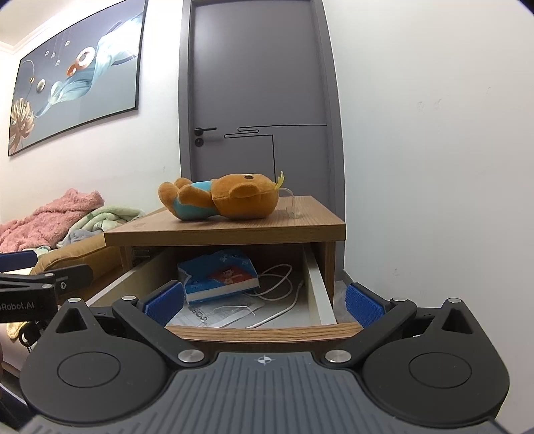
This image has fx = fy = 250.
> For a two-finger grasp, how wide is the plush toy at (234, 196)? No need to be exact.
Roughly 58 mm.
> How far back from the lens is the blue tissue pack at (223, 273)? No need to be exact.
Roughly 419 mm.
